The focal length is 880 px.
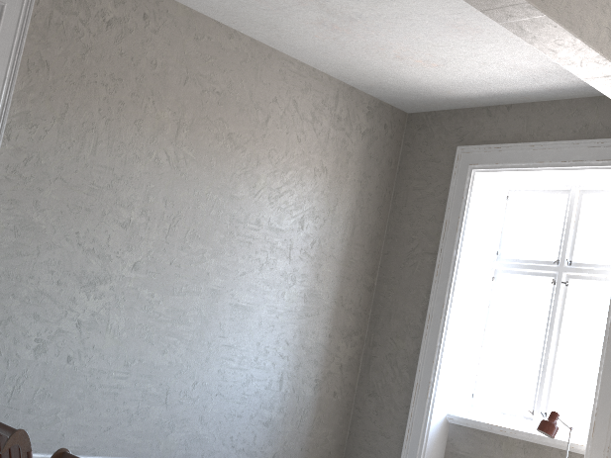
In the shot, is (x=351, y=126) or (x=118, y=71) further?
(x=351, y=126)

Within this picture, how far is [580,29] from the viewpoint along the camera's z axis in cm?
381

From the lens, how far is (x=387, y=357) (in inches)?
274

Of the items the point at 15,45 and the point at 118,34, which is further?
the point at 118,34

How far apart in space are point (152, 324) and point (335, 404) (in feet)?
5.85

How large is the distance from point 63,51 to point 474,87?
2809 millimetres

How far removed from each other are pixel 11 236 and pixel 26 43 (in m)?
1.14

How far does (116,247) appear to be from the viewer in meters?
5.81

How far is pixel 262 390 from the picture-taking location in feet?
21.5

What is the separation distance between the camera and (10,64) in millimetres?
5354

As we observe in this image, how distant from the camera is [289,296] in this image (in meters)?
6.69

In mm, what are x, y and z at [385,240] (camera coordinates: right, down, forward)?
(668, 98, 7293)

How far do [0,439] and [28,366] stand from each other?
1.74 metres

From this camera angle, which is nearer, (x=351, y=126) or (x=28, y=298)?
(x=28, y=298)

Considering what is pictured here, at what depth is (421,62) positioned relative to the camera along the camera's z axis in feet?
20.2

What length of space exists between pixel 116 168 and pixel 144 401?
5.04 ft

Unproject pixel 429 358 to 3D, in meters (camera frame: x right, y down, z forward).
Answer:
(0.94, 0.99, 6.59)

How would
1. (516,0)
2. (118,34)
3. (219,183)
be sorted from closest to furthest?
(516,0) < (118,34) < (219,183)

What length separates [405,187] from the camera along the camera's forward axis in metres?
7.26

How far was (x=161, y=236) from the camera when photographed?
6.01 metres

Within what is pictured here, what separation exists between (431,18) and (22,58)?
2415 mm

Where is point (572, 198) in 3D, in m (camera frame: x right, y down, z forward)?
(1.99, -0.24, 6.40)

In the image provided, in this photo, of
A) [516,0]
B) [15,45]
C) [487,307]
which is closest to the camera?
[516,0]
